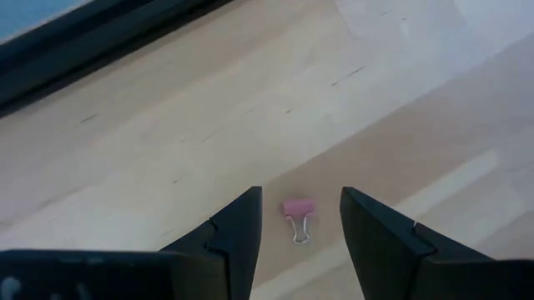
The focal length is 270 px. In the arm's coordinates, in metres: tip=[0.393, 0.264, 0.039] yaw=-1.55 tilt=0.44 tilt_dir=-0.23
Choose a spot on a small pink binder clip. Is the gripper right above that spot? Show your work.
Small pink binder clip: at (299, 207)
Going straight down, the gripper lands at: (279, 192)
Error right in the picture ≈ 0.011 m
Error up in the picture ≈ -0.009 m
Picture right, in the arm's axes = (cos(yaw), sin(yaw)) = (cos(-1.55), sin(-1.55)) = (0.021, -1.000)
Picture up, in the arm's axes = (-sin(yaw), cos(yaw)) = (1.000, 0.021)
Move = error right × picture right + error up × picture up = 0.011 × (0.021, -1.000) + (-0.009) × (1.000, 0.021) = (-0.009, -0.011) m
Goal = tip + move = (0.393, 0.264) + (-0.009, -0.011) = (0.384, 0.253) m
Length of the move = √((-0.009)² + (-0.011)²) = 0.014 m
Lined up (within 0.02 m)? 0.014 < 0.02, so yes
